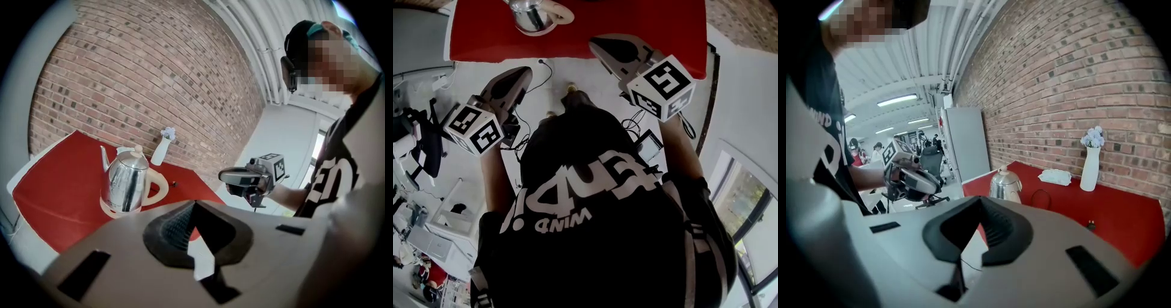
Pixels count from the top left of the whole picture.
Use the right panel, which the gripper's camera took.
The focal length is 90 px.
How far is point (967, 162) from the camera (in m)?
1.280
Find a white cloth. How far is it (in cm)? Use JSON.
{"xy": [1054, 177], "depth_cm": 45.5}
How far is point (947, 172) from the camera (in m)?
2.884
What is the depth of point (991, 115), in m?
1.167
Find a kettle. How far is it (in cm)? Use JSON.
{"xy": [1005, 183], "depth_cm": 28.6}
